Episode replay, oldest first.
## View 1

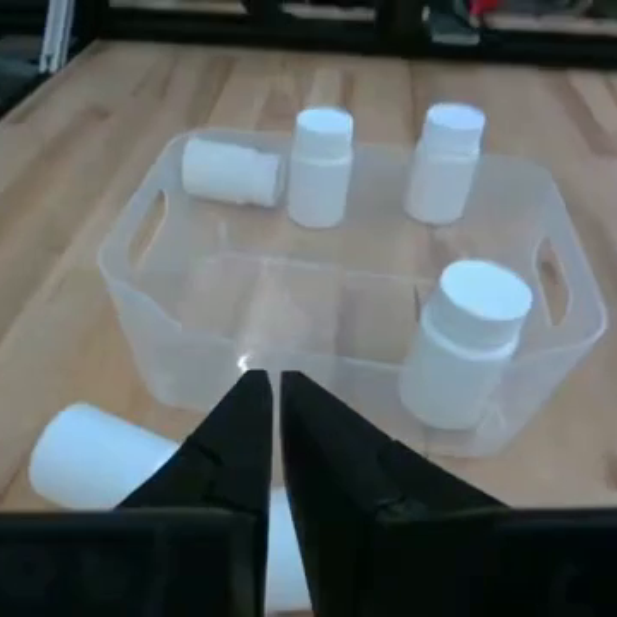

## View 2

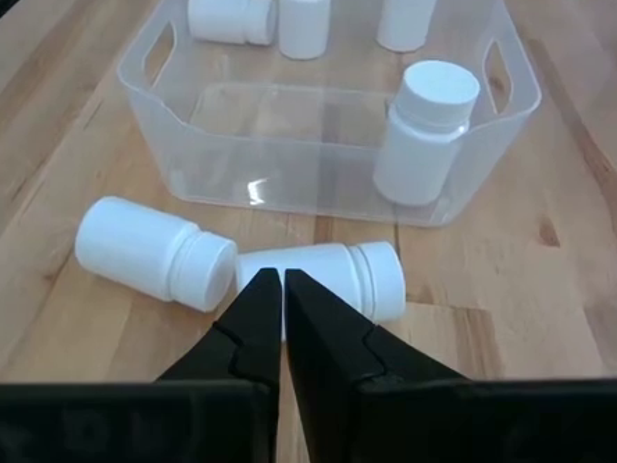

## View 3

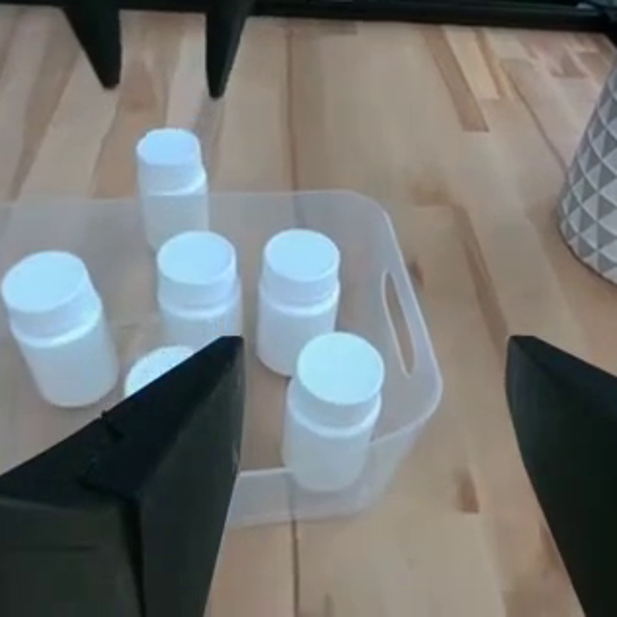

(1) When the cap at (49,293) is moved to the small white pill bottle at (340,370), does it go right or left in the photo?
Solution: right
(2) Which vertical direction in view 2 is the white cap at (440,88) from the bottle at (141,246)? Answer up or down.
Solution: up
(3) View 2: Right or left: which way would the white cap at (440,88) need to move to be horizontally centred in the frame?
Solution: left
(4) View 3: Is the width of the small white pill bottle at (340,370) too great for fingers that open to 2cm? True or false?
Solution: true
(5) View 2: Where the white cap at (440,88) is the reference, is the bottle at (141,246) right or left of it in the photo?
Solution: left
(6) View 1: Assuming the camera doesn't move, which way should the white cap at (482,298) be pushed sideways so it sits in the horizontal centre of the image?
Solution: left
